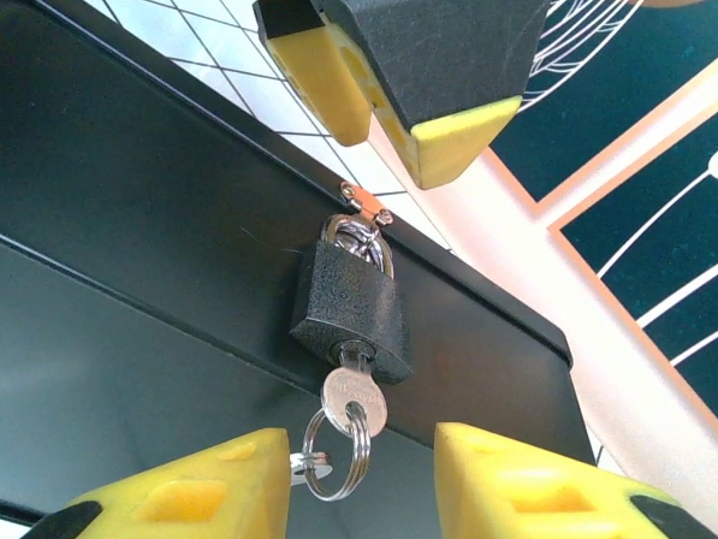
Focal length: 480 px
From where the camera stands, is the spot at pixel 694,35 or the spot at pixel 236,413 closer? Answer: Looks like the spot at pixel 236,413.
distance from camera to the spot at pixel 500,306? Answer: 187 millimeters.
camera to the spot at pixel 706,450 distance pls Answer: It's about 548 millimeters away.
